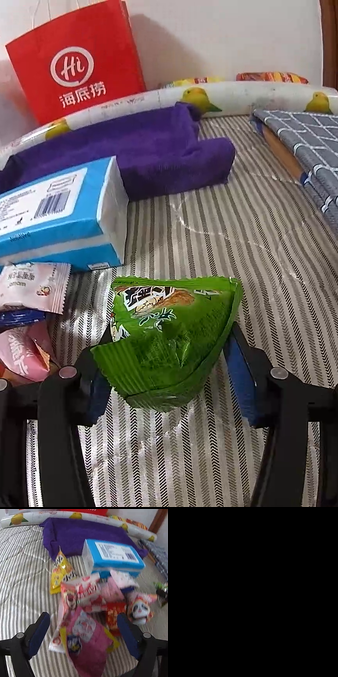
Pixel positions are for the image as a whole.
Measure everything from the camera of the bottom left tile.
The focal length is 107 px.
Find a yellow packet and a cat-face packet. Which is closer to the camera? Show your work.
Yellow packet: at (61, 571), depth ≈ 20.0 cm
Cat-face packet: at (139, 609), depth ≈ 17.8 cm
Compare the depths: 17.8 < 20.0
Closer: cat-face packet
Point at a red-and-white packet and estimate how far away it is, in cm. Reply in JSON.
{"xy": [83, 592], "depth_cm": 19.5}
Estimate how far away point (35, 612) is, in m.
0.178
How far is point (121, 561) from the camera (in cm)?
23.1
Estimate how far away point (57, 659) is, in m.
0.140
